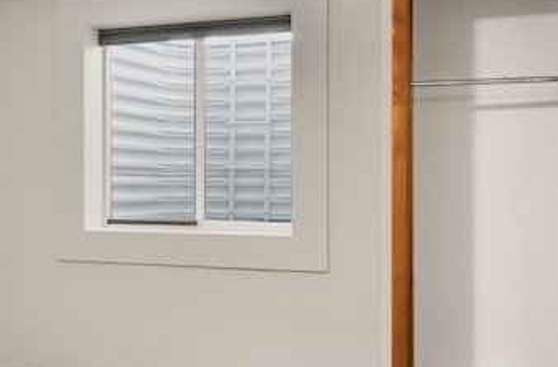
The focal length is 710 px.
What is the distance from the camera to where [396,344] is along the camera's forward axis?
2884 mm

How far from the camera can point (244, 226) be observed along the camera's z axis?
3.88 m

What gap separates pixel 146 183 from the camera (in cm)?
409

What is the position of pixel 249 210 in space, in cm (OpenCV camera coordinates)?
(-16, 15, 390)

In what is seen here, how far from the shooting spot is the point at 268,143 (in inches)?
152

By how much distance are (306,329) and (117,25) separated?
197cm

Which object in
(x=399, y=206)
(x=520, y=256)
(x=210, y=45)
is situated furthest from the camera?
(x=210, y=45)

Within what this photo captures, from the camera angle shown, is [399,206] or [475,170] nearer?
[399,206]

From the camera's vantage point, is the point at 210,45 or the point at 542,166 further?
the point at 210,45

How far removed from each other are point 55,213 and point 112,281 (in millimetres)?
516

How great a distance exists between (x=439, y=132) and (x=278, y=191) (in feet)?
2.94

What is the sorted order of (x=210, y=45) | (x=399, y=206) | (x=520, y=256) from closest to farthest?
(x=399, y=206)
(x=520, y=256)
(x=210, y=45)

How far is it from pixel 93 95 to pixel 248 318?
1532 millimetres

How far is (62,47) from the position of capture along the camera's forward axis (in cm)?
396

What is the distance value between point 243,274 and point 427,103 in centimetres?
125

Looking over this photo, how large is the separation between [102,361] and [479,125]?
92.4 inches

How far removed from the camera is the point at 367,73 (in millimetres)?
3575

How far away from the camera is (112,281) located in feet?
12.9

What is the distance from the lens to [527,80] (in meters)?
3.05

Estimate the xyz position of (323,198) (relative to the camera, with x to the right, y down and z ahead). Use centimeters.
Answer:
(21, 8, 361)

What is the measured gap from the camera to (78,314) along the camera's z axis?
397 cm

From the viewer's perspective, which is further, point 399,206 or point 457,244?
point 457,244

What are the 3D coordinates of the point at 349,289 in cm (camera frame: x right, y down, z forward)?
(34, 53, 359)
